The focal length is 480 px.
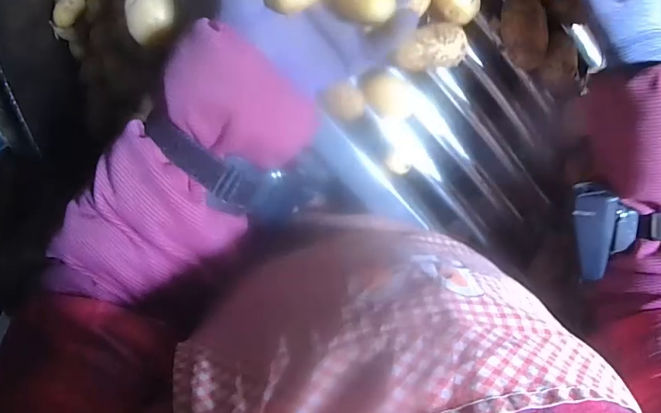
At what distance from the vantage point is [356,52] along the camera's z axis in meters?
0.285

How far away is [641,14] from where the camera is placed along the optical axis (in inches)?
9.32

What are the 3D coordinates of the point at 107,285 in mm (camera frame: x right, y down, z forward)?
(-127, 51, 252)

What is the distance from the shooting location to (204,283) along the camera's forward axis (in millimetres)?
287

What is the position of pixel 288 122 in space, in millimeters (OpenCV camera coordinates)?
(-25, -49, 280)

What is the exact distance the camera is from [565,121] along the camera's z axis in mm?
402

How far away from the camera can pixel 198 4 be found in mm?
317

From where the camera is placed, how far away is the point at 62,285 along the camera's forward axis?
25.3cm

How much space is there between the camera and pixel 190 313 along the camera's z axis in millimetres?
289

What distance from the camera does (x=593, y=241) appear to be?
288 millimetres

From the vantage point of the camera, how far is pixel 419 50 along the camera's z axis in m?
0.345

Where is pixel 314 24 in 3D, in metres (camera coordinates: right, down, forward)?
(-0.010, -0.109, 0.271)
